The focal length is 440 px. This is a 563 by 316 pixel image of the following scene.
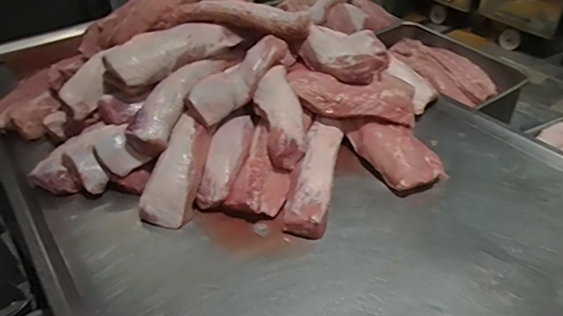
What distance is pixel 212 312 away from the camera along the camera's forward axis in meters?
0.79

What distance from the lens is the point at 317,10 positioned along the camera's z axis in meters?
2.19

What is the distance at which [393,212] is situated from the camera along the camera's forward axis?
97.7 centimetres

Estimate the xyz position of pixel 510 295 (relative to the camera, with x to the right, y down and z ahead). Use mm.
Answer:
(428, 257, 794)

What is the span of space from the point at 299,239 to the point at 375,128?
372 millimetres

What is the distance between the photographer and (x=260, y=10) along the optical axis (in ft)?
3.95

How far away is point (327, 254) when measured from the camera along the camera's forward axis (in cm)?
88.1

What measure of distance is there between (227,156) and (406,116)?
0.47 metres

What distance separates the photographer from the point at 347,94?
1.13 metres

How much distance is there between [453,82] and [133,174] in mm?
1180

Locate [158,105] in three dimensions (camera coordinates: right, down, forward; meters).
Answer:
(-0.290, -0.125, 1.046)

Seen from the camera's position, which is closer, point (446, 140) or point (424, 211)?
point (424, 211)

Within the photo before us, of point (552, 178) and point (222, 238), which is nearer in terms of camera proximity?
point (222, 238)

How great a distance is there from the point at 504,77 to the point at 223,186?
1232 mm

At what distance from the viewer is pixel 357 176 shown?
42.05 inches

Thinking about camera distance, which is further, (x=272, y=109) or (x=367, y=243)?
(x=272, y=109)

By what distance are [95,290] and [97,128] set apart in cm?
42.3

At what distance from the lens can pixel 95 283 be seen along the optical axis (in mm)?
824

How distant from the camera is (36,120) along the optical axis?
1224 millimetres

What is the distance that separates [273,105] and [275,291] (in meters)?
0.46

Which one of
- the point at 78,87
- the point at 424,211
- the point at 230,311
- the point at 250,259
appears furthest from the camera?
the point at 78,87

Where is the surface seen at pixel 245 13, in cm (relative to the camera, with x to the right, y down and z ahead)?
(-9.7, -38.9, 117.4)

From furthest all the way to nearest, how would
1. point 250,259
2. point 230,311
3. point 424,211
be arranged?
1. point 424,211
2. point 250,259
3. point 230,311
